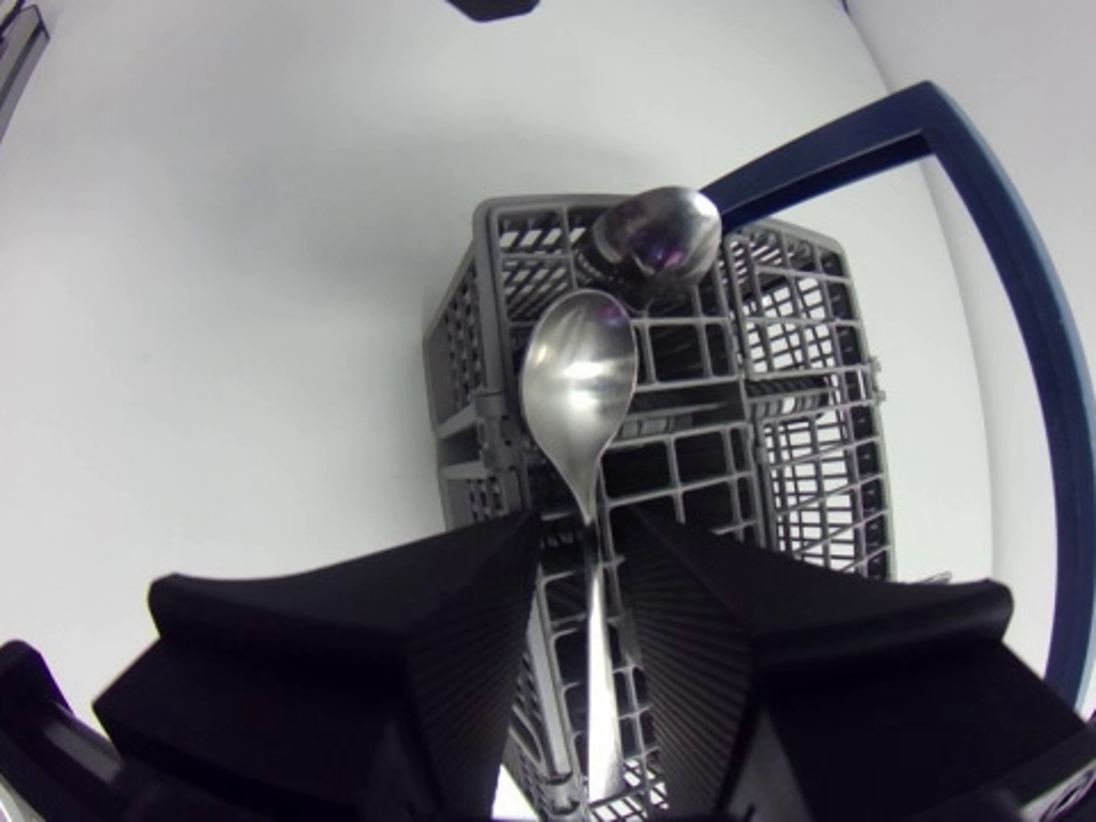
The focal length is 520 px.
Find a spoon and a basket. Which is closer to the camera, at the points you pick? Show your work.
Spoon: pixel (581, 343), depth ≈ 11.3 cm
Basket: pixel (743, 453), depth ≈ 14.4 cm
Depths: 11.3 < 14.4
Closer: spoon
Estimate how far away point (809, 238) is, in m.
0.18
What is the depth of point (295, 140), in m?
0.21
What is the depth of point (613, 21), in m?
0.32
